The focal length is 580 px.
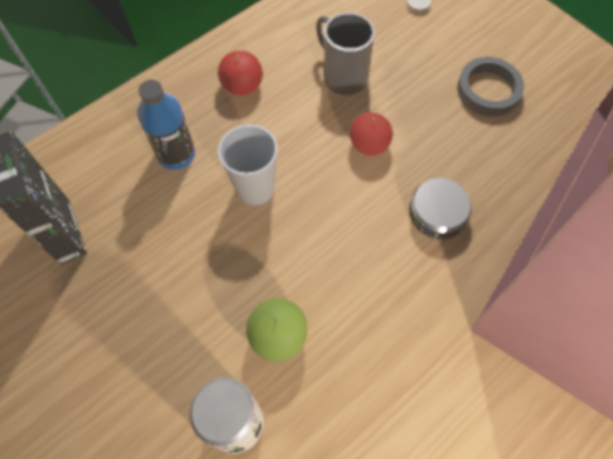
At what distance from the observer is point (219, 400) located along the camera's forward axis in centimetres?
61.1

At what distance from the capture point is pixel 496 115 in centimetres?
88.9

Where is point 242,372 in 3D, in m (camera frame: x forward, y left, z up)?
(0.743, 0.079, -0.176)

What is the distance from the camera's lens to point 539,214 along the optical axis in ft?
2.653

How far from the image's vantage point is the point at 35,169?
2.346 feet

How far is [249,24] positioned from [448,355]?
2.054ft

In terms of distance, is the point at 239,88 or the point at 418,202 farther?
the point at 239,88

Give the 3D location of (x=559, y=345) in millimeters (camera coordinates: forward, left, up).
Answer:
(634, -277, -127)

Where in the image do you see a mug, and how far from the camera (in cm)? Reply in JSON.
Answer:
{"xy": [343, 63], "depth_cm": 84.4}

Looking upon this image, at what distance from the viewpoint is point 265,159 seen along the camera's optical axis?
81.5 centimetres

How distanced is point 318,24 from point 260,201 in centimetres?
29.6

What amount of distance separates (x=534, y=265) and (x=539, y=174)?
1.191 feet

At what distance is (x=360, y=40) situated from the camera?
88.8 cm

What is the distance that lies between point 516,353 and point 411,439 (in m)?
0.167

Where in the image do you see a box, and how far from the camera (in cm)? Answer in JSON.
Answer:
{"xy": [32, 198], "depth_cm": 65.5}

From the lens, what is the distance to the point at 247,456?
27.71 inches

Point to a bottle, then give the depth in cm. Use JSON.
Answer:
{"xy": [164, 126], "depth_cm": 76.3}

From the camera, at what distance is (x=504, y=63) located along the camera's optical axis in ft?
2.970
